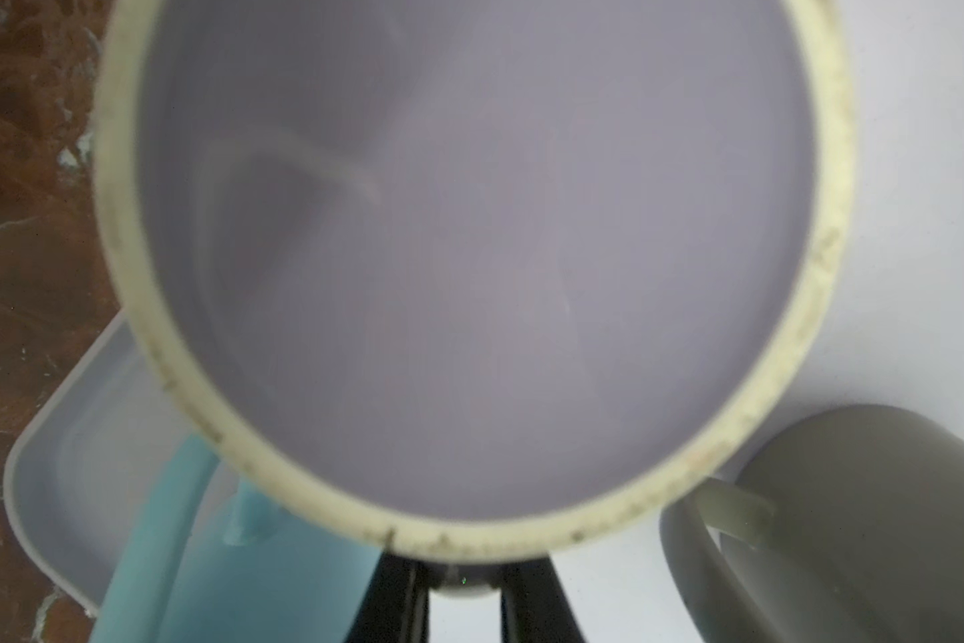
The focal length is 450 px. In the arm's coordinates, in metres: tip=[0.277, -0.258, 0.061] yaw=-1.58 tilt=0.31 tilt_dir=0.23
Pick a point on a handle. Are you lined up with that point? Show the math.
Handle: pixel (125, 635)
Where the gripper would land: (475, 400)
Offset right in the picture ≈ -0.064 m
Offset up in the picture ≈ -0.015 m
Picture right, in the arm's axes = (cos(yaw), sin(yaw)) = (cos(-1.58), sin(-1.58)) = (-0.009, -1.000)
Picture up, in the arm's axes = (-sin(yaw), cos(yaw)) = (1.000, -0.009)
Move = offset right * picture right + offset up * picture up = -0.064 * (-0.009, -1.000) + (-0.015) * (1.000, -0.009) = (-0.014, 0.064) m
New position = tip + move = (0.277, -0.258) + (-0.014, 0.064) = (0.263, -0.194) m
Distance to move = sqrt((-0.014)^2 + 0.064^2) = 0.066 m
Lined up (within 0.02 m)? 0.066 >= 0.02, so no
